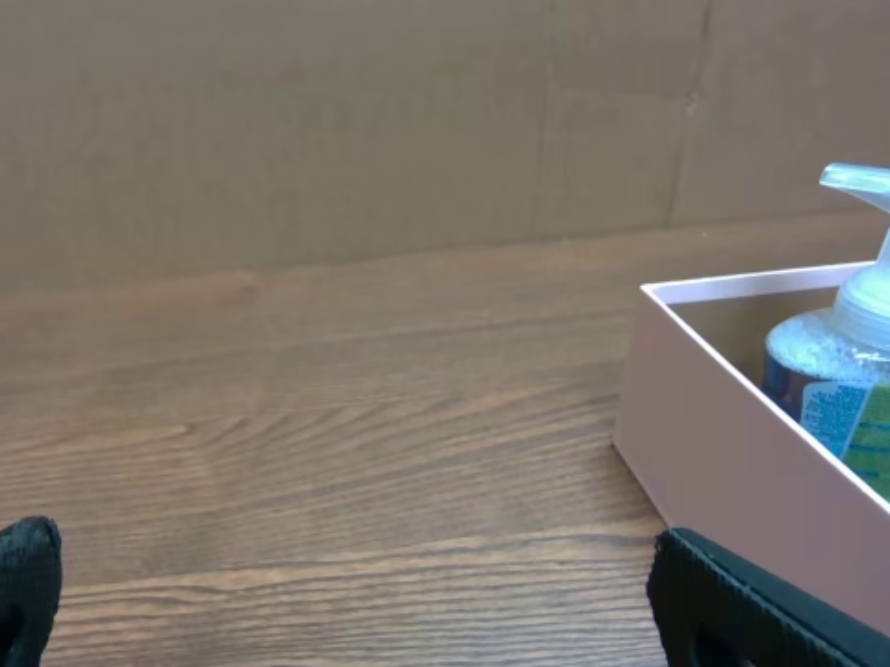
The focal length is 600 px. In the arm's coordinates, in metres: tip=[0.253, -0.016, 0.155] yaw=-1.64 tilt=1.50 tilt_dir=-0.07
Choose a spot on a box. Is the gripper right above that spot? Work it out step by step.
Box: at (742, 480)
Spot straight below the gripper: below the image
Offset right in the image: about 0.145 m
Offset up in the image: about 0.108 m
Image right, in the arm's axes = (cos(yaw), sin(yaw)) = (cos(-1.64), sin(-1.64)) = (-0.069, -0.998)
Image up, in the arm's axes = (-sin(yaw), cos(yaw)) = (0.998, -0.069)
Move = offset right * image right + offset up * image up = 0.145 * (-0.069, -0.998) + 0.108 * (0.998, -0.069) = (0.098, -0.152) m
New position = tip + move = (0.253, -0.016) + (0.098, -0.152) = (0.351, -0.168) m
Distance to move = sqrt(0.098^2 + (-0.152)^2) = 0.181 m
Lined up (within 0.02 m)? 0.181 >= 0.02, so no
